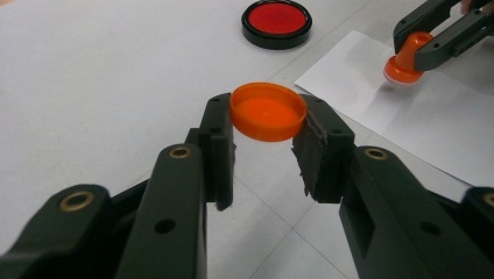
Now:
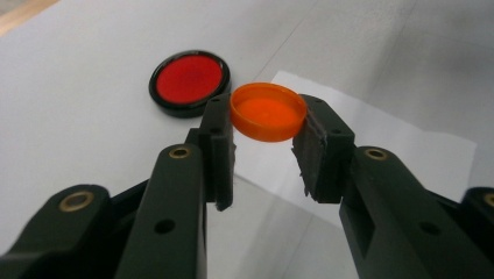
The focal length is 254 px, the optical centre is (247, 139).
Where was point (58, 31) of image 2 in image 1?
out of view
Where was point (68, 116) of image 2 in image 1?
[168, 30]
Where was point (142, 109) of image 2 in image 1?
[232, 36]
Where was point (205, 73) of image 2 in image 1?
[291, 17]
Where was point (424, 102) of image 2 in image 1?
[479, 74]
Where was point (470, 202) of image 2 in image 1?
on the gripper
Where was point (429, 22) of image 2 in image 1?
out of view
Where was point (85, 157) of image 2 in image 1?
[183, 60]
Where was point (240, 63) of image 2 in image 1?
[318, 18]
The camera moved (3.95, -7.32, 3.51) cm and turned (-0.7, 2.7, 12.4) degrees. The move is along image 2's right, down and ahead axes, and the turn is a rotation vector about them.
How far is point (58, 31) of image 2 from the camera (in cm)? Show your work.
Same point in image 1: out of view, so can't triangulate
Estimated depth ≈ 28.6 cm
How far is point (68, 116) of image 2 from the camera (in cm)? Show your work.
Same point in image 1: (168, 30)
Lens distortion: small
Corrected for the turn = (168, 30) rotated by (0.7, -2.7, -12.4) degrees = (132, 46)
Disparity in y = 46 - 116 = -70 px
Pixels from centre = 46 - 139 = -93 px
Depth = (focal length × move down - pixels from centre × move ahead) / disparity = (254 × (-7.32) - (-93) × 3.51) / (-70) = (-1859.28 - (-326.43)) / (-70) = -1532.85 / (-70) = 21.9 cm
